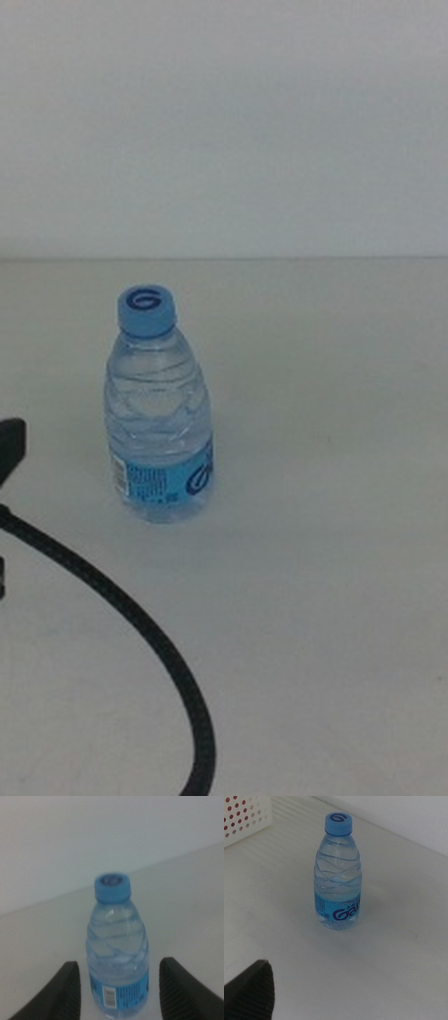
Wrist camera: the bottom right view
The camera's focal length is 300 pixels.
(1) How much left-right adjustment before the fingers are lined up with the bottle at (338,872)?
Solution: 21 mm left
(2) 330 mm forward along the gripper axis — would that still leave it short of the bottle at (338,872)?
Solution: no
